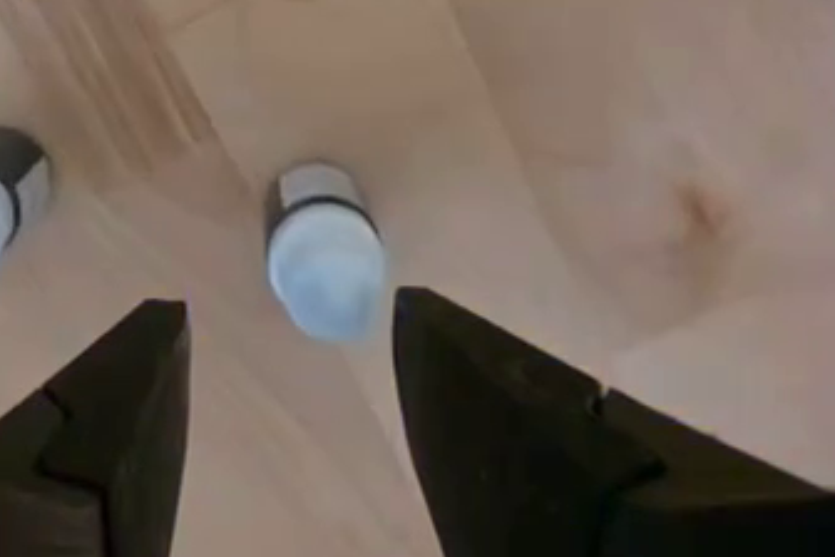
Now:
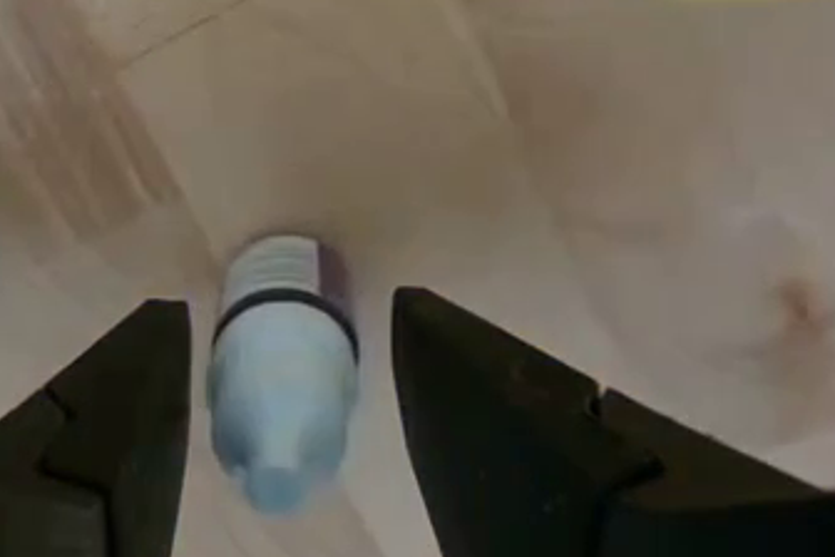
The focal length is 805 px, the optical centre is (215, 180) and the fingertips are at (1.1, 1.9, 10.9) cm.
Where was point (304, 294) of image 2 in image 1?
[336, 198]
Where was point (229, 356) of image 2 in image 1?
[282, 247]
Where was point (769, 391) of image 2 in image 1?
[678, 280]
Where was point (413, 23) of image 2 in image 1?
out of view
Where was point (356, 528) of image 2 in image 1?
[355, 393]
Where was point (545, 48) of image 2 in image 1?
[501, 11]
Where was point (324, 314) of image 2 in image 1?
[353, 211]
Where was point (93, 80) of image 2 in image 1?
[146, 43]
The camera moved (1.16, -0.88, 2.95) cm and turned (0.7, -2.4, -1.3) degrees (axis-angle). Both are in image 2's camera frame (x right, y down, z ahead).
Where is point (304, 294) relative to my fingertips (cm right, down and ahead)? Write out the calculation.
In image 1: (336, 198)
Lens distortion: small
Without the rotation = (336, 198) rotated by (-0.7, 2.4, 1.3) degrees = (370, 211)
Disparity in y = 211 - 294 = -83 px
Pixels from centre = 211 - 180 = 31 px
Depth = (focal length · move down - pixels from centre · move ahead) / disparity = (805 · (-0.88) - 31 · 2.95) / (-83) = (-708.4 - 91.45) / (-83) = -799.85 / (-83) = 9.6 cm
Right of the camera = (x - centre x) · depth / focal length = (304 - 215) · 9.6 / 805 = 1.1 cm
Down from the camera = (y - centre y) · depth / focal length = (294 - 180) · 9.6 / 805 = 1.4 cm
Offset = (right, down, depth) - fingertips = (1.1, 1.4, 9.6) - (1.1, 1.9, 10.9) = (0.0, -0.5, -1.3) cm
Is that point where the fingertips would close? yes
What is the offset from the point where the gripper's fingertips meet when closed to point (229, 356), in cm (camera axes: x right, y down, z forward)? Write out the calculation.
In image 1: (282, 247)
Lens distortion: small
Without the rotation = (282, 247) rotated by (-0.7, 2.4, 1.3) degrees = (315, 259)
Disparity in y = 259 - 356 = -97 px
Pixels from centre = 259 - 180 = 79 px
Depth = (focal length · move down - pixels from centre · move ahead) / disparity = (805 · (-0.88) - 79 · 2.95) / (-97) = (-708.4 - 233.05) / (-97) = -941.45 / (-97) = 9.7 cm
Right of the camera = (x - centre x) · depth / focal length = (229 - 215) · 9.7 / 805 = 0.2 cm
Down from the camera = (y - centre y) · depth / focal length = (356 - 180) · 9.7 / 805 = 2.1 cm
Offset = (right, down, depth) - fingertips = (0.2, 2.1, 9.7) - (1.1, 1.9, 10.9) = (-0.9, 0.2, -1.2) cm
Is that point where the fingertips would close? yes
